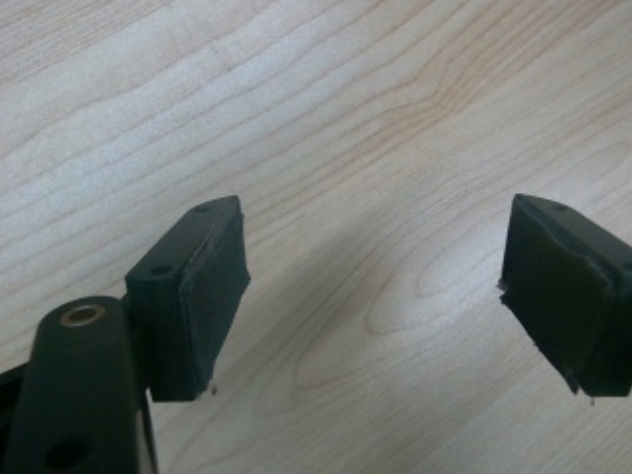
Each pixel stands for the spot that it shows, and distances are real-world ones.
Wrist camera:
Query: Next, the distance between point [532, 311] and point [374, 253].
Result: about 6.1 centimetres
Query: What's the distance from my viewpoint to point [532, 311]?
Result: about 9.2 centimetres
Query: What distance separates point [158, 178] from the camera?
Result: about 14.2 centimetres
